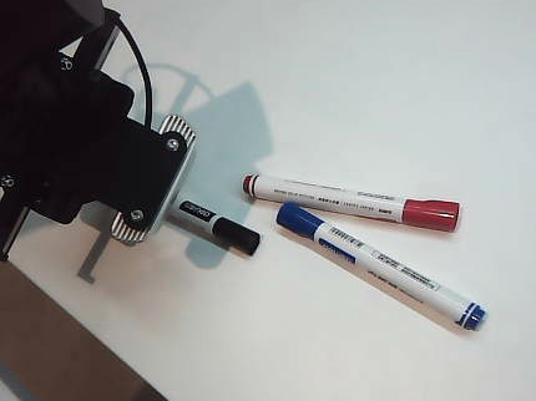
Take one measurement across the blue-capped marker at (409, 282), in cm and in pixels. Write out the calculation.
True size ≈ 14.2 cm
Endpoints: (280, 211), (480, 321)
Size in the image = √((480 − 280)² + (321 − 211)²) = 228 px
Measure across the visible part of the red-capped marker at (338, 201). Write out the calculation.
True size ≈ 14.3 cm
Endpoints: (243, 188), (458, 218)
Size in the image = √((458 − 243)² + (218 − 188)²) = 217 px
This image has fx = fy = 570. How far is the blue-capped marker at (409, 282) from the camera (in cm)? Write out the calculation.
Depth = focal length × true size ÷ size in the image = 570 × 14.2 ÷ 228 = 35.5 cm
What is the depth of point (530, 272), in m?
0.33
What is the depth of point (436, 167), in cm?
36.0
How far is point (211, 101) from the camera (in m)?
0.43
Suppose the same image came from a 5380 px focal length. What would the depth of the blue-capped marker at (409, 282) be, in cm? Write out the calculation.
Depth = focal length × true size ÷ size in the image = 5380 × 14.2 ÷ 228 = 335.1 cm
